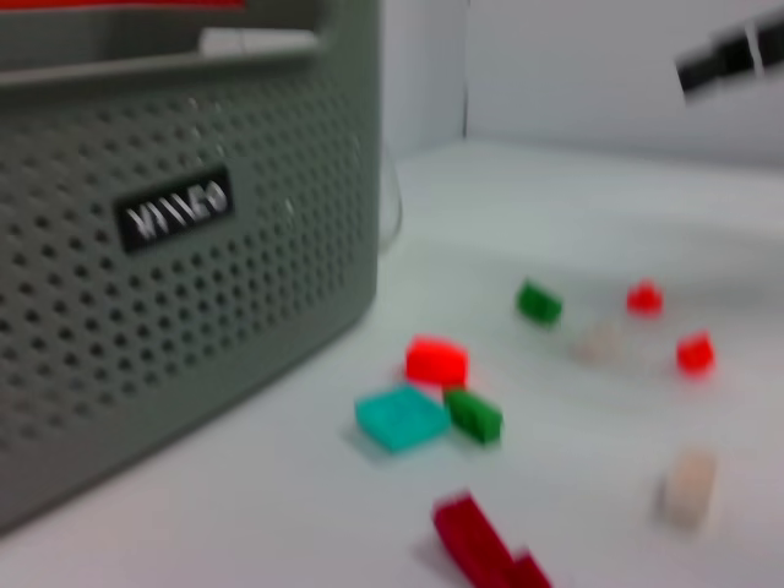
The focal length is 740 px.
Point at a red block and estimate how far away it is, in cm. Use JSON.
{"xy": [436, 361], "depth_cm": 38.1}
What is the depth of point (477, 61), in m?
0.958
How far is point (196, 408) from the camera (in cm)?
33.2
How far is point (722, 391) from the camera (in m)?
0.381
